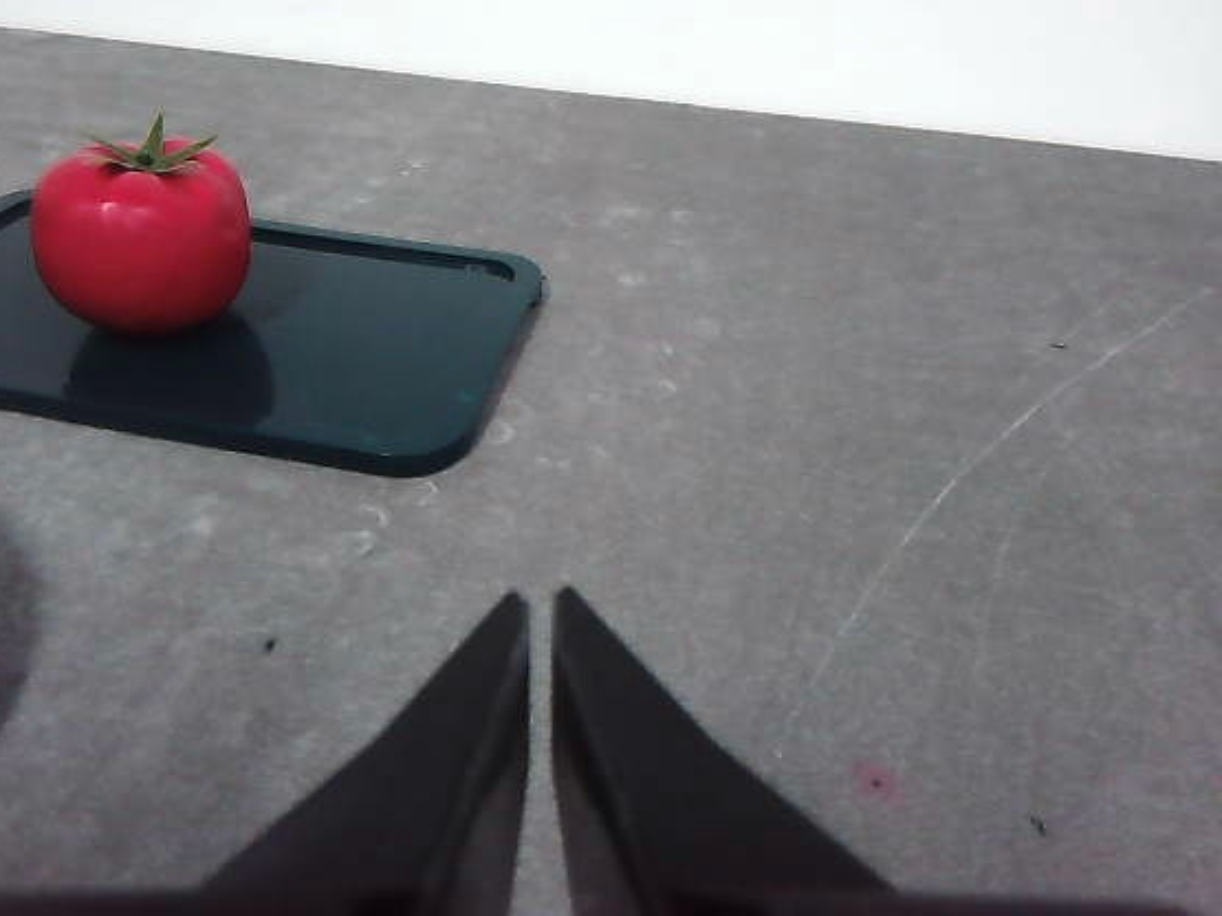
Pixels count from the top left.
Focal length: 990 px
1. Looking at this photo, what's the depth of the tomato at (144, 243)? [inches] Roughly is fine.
14
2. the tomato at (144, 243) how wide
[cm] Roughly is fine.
8
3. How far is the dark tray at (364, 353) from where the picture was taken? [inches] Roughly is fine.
15
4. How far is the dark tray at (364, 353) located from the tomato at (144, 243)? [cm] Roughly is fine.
9
